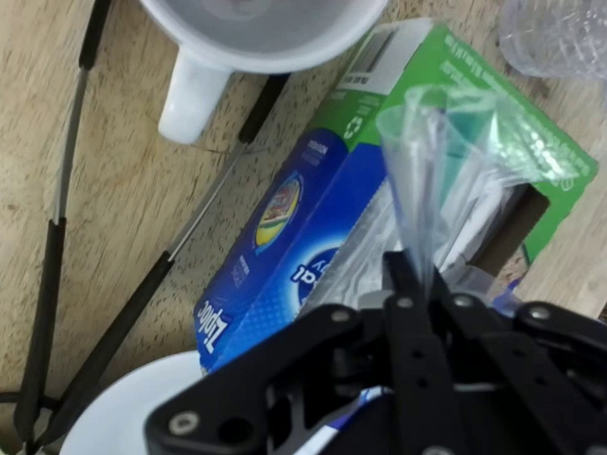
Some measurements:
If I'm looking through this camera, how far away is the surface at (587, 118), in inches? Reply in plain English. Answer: Around 12.7 inches.
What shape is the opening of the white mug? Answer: The mug's opening is round.
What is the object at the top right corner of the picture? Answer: It is a clear, ridged plastic item, only partly in view.
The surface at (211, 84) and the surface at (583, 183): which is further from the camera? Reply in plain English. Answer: Probably the surface at (583, 183).
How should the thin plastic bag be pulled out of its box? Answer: Gently, without tearing it.
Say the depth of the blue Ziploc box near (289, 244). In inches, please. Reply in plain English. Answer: 8.2 inches or so.
